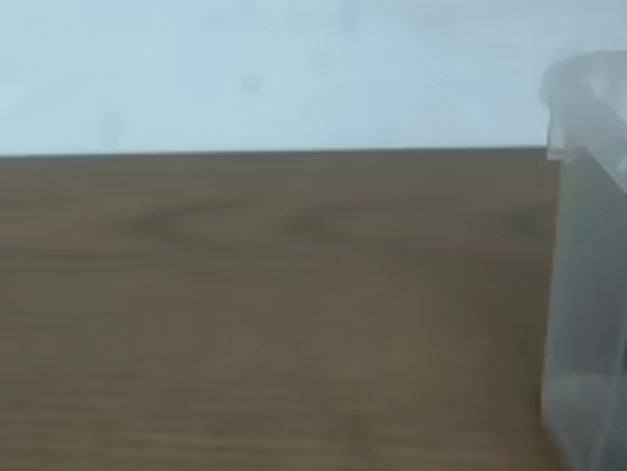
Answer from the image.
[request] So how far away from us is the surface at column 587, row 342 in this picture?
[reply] 0.360 m.
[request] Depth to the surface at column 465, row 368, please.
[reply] 0.422 m.
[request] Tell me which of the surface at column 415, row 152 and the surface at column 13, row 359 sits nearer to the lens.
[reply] The surface at column 13, row 359.
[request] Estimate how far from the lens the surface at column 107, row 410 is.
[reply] 0.380 m.
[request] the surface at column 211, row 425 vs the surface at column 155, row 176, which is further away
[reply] The surface at column 155, row 176.
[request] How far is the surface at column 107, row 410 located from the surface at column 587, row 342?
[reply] 0.181 m.
